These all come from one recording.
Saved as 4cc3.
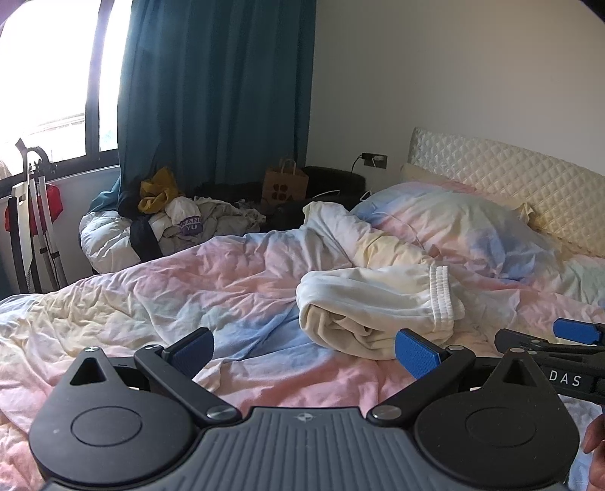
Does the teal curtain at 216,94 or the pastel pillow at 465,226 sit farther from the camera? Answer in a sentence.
That's the teal curtain.
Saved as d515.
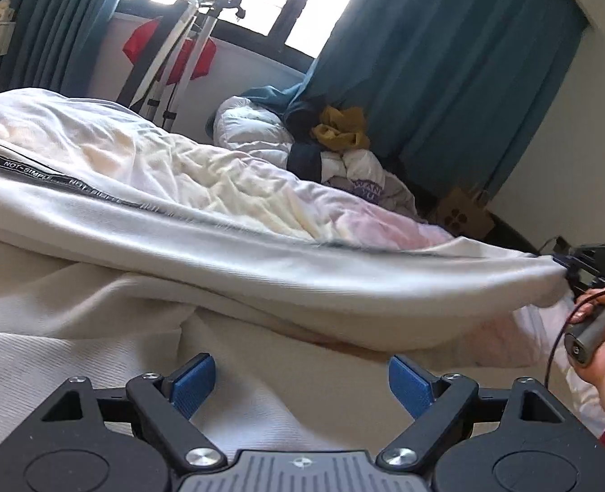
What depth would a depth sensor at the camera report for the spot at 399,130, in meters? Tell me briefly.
1.618 metres, roughly.
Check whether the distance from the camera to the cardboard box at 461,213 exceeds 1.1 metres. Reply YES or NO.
YES
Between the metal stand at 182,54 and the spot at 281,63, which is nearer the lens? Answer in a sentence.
The nearer one is the metal stand at 182,54.
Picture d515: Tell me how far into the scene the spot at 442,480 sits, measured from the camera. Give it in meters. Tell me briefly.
Maybe 0.047 metres.
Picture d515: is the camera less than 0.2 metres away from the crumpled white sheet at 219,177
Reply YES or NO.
NO
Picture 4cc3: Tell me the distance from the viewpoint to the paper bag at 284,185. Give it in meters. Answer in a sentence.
The depth is 1.844 metres.
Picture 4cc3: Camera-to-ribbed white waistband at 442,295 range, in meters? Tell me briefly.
Looks like 0.476 metres.
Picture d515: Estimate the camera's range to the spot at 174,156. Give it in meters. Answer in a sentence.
I'd say 0.421 metres.
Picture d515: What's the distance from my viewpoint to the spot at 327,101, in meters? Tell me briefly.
Around 1.365 metres.
